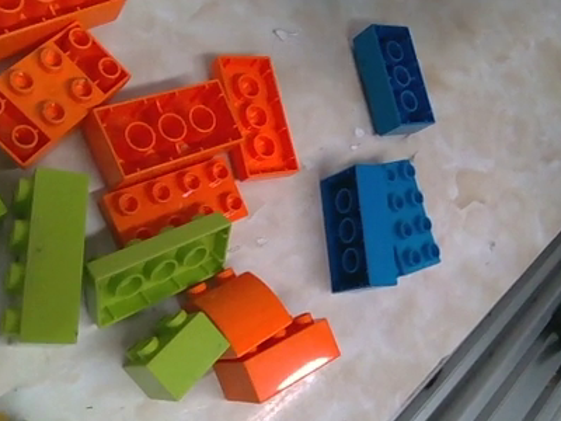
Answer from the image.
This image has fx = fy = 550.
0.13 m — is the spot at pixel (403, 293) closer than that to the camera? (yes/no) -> no
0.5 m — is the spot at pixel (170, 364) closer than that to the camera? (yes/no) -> yes
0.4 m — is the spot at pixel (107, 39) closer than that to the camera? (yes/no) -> yes
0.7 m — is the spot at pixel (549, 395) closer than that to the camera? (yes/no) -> yes
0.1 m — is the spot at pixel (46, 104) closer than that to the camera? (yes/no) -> no
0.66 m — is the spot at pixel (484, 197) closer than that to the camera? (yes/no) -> yes
